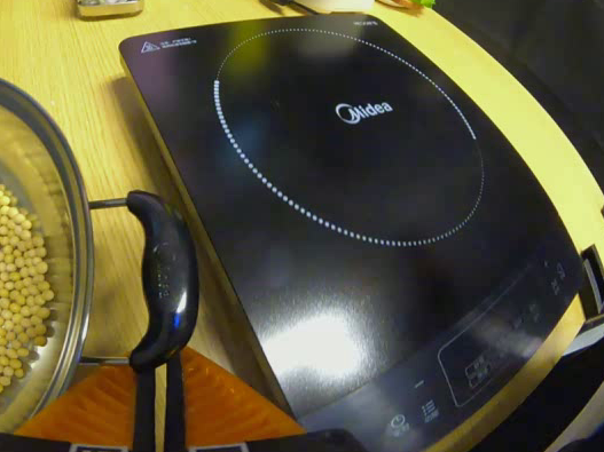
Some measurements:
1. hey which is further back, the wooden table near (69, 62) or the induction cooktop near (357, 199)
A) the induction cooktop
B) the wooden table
B)
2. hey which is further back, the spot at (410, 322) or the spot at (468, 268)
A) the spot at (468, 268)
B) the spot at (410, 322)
A)
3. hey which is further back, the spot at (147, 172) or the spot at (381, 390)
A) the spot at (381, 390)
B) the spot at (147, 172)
B)
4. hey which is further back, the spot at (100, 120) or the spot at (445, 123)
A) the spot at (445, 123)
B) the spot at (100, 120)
A)
